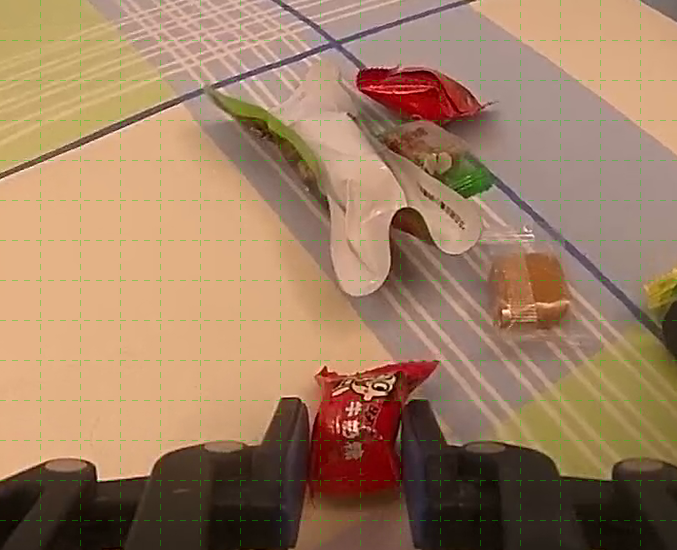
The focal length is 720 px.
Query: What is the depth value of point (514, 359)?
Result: 19.9 centimetres
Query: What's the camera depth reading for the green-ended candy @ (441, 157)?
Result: 23.4 centimetres
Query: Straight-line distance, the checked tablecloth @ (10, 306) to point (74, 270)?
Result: 2.3 centimetres
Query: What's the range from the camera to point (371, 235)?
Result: 19.9 centimetres
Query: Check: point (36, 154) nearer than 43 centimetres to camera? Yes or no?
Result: Yes
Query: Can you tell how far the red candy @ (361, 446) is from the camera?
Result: 15.3 centimetres
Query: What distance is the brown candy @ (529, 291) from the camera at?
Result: 19.9 centimetres
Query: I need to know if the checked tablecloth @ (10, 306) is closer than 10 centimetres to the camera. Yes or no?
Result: No
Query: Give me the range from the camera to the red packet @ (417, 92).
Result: 25.7 centimetres
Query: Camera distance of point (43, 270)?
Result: 21.6 centimetres
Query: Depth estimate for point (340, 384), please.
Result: 16.2 centimetres
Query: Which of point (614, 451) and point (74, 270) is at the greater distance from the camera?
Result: Point (74, 270)
